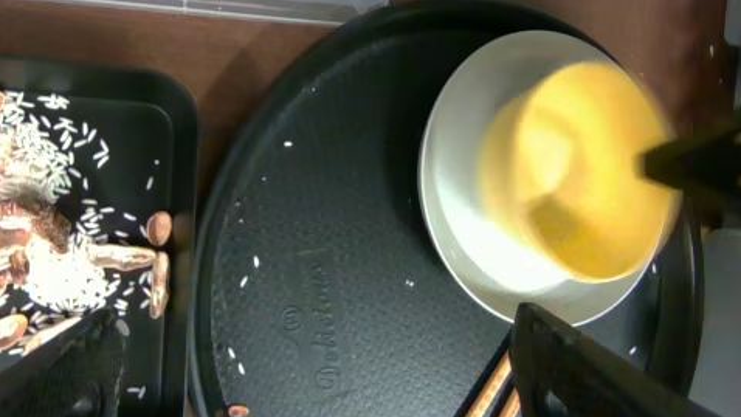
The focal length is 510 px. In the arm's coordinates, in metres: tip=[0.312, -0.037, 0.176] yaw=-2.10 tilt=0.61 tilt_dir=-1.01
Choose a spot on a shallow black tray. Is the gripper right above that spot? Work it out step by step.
Shallow black tray: pixel (368, 348)
Spot straight below the gripper: (213, 241)
Gap right in the image ≈ 0.095 m
Gap up in the image ≈ -0.066 m
Image right, in the arm's axes = (cos(yaw), sin(yaw)) = (cos(-2.10), sin(-2.10)) = (-0.505, -0.863)
Image up, in the arm's axes = (-sin(yaw), cos(yaw)) = (0.863, -0.505)
Move = gap right × image right + gap up × image up = 0.095 × (-0.505, -0.863) + (-0.066) × (0.863, -0.505) = (-0.105, -0.049) m
New position = tip + move = (0.312, -0.037) + (-0.105, -0.049) = (0.207, -0.086) m
Distance to move = √((-0.105)² + (-0.049)²) = 0.116 m
Lined up (within 0.02 m)? 0.116 ≥ 0.02, so no
